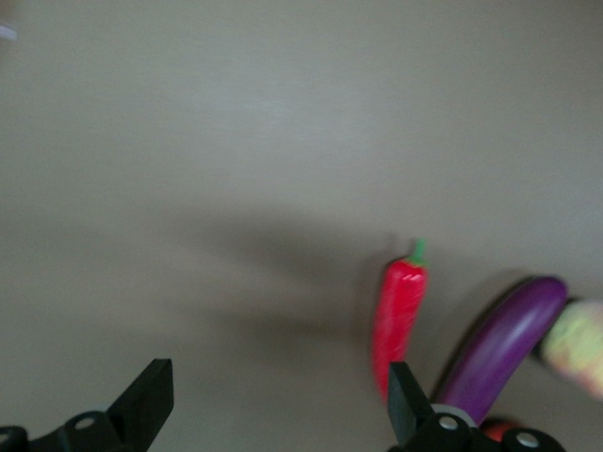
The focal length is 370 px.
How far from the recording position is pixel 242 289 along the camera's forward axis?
30.4cm

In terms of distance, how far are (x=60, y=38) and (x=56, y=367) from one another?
26.7cm

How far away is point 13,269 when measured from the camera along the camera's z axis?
0.297 meters

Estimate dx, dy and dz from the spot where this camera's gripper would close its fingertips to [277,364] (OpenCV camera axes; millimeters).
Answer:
(-13, 54, 151)

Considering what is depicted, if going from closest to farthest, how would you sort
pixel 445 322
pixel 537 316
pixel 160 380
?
pixel 160 380 < pixel 537 316 < pixel 445 322

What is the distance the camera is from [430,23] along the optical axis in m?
0.275

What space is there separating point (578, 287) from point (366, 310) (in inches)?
7.24

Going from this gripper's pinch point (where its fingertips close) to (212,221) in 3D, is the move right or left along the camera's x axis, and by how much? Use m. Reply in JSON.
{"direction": "left", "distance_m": 0.064}

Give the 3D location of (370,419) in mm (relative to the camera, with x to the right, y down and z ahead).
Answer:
(59, 170, 326)

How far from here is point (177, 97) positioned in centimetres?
28.0

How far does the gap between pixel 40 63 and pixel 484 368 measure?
41.3 cm

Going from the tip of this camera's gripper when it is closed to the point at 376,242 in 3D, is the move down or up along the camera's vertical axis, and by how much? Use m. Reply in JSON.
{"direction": "up", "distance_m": 0.052}

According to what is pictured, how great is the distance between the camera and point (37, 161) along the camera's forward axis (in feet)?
0.933

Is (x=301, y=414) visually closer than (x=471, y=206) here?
No

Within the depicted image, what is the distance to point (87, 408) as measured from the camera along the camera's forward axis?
0.317 meters

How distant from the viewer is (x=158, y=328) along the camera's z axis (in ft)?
1.009

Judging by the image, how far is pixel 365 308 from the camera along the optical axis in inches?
12.19

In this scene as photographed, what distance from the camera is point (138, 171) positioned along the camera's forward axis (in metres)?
0.287

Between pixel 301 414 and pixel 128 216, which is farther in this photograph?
pixel 301 414

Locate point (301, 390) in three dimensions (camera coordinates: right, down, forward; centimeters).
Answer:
(-0.3, 14.1, 31.9)

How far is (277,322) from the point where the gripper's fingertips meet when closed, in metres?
0.147

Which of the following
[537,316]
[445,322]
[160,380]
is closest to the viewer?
[160,380]

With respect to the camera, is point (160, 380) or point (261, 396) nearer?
point (160, 380)

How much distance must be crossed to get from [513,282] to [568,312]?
45 mm

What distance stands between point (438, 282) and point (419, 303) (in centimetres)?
2.4

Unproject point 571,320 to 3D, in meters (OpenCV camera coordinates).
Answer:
(0.199, 0.067, 0.269)

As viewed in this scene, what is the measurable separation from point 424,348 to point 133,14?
0.355m
